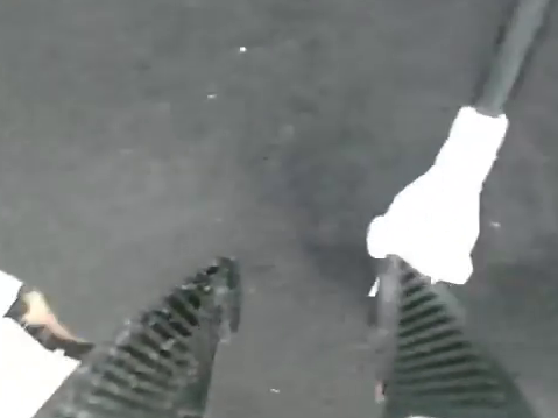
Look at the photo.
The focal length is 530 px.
The point at [232, 209] nearer to the lens than the point at [44, 0]? -> no
Depth to the point at [391, 129], please. -> 4.9in
Which one's nearer, the point at [499, 165] or the point at [107, 373]? -> the point at [107, 373]
How far off is the point at [442, 303] from whoever took this picture? -> 4.2in
